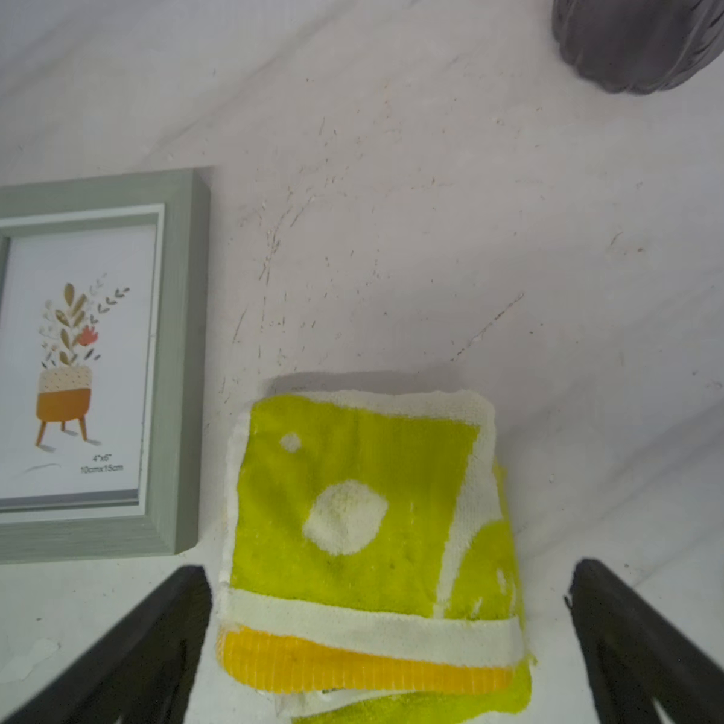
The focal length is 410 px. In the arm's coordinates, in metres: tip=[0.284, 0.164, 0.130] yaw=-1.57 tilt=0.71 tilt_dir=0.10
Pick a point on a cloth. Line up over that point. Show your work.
Cloth: at (365, 520)
Spot straight below the gripper: (403, 529)
Gap right in the image ≈ -0.018 m
Gap up in the image ≈ 0.003 m
Image right, in the arm's axes = (cos(yaw), sin(yaw)) = (cos(-1.57), sin(-1.57)) = (0.001, -1.000)
Image up, in the arm's axes = (-sin(yaw), cos(yaw)) = (1.000, 0.001)
Move = gap right × image right + gap up × image up = -0.018 × (0.001, -1.000) + 0.003 × (1.000, 0.001) = (0.003, 0.018) m
New position = tip + move = (0.284, 0.164) + (0.003, 0.018) = (0.287, 0.182) m
Length of the move = √(0.003² + 0.018²) = 0.018 m
Lined up before moving (within 0.02 m)? 0.018 < 0.02, so yes
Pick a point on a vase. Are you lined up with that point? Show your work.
Vase: at (647, 45)
Spot straight below the gripper: (403, 529)
Gap right in the image ≈ 0.133 m
Gap up in the image ≈ 0.231 m
Image right, in the arm's axes = (cos(yaw), sin(yaw)) = (cos(-1.57), sin(-1.57)) = (0.001, -1.000)
Image up, in the arm's axes = (-sin(yaw), cos(yaw)) = (1.000, 0.001)
Move = gap right × image right + gap up × image up = 0.133 × (0.001, -1.000) + 0.231 × (1.000, 0.001) = (0.231, -0.133) m
New position = tip + move = (0.284, 0.164) + (0.231, -0.133) = (0.515, 0.031) m
Length of the move = √(0.231² + (-0.133)²) = 0.267 m
Lined up (within 0.02 m)? 0.267 ≥ 0.02, so no
